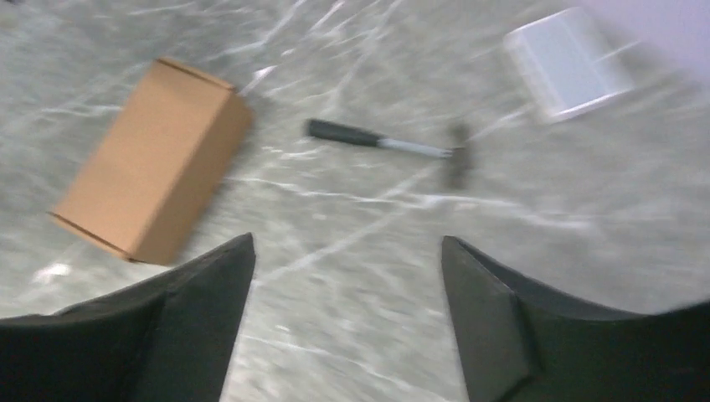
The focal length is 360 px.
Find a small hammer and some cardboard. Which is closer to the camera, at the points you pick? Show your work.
Small hammer: at (324, 130), depth ≈ 37.0 cm
Cardboard: at (131, 205), depth ≈ 32.0 cm
Compare the depths: 32.0 < 37.0
Closer: cardboard
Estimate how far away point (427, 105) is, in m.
0.382
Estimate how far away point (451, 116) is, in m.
0.376
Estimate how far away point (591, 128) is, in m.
0.362
